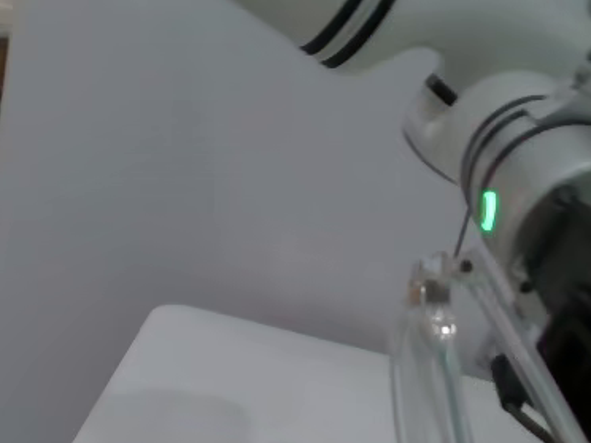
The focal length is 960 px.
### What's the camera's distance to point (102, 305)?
0.81 meters

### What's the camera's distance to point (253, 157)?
0.77 meters

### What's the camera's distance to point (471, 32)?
0.47 meters

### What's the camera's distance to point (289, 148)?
0.76 meters

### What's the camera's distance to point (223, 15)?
0.74 meters

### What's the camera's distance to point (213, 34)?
0.74 meters

